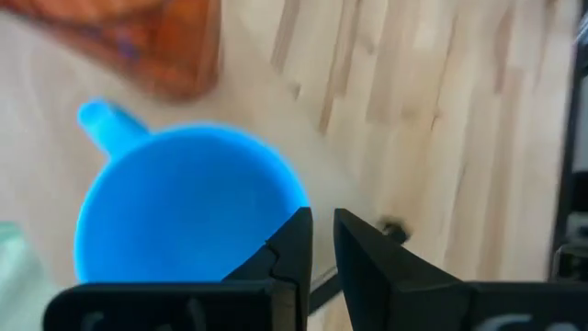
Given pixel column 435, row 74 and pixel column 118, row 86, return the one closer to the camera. Pixel column 118, row 86
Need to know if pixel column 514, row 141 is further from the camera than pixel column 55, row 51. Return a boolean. True
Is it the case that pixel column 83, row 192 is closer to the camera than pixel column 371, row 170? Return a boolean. True
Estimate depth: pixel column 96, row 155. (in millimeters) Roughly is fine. 197 millimeters
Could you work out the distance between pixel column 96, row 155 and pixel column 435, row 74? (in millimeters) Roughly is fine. 389 millimeters
